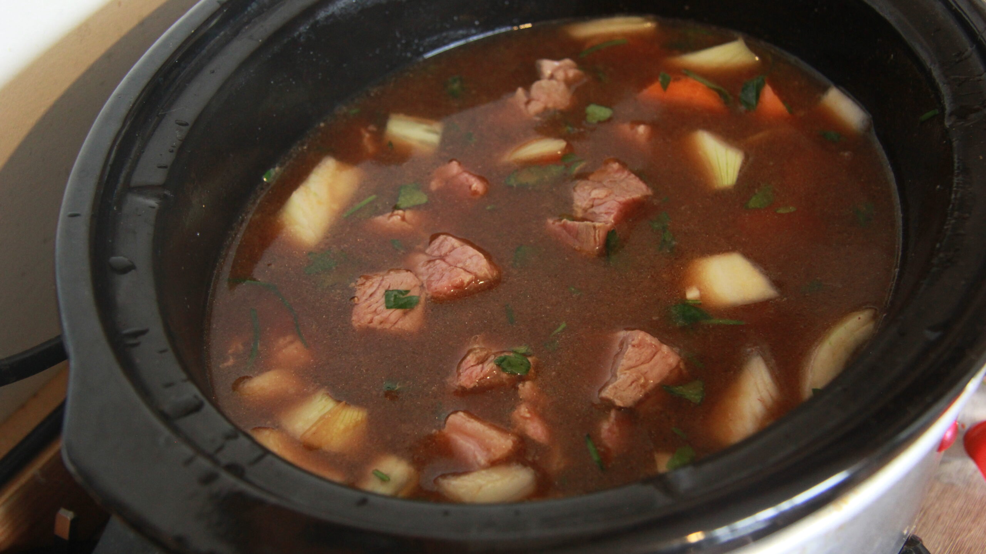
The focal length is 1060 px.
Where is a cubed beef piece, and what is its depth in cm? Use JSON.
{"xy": [637, 368], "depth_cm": 34.8}
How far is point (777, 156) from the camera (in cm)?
41.5
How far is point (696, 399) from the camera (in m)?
0.346
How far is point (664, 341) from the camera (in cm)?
36.2
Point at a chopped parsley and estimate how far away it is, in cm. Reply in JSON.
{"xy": [696, 316], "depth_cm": 36.7}
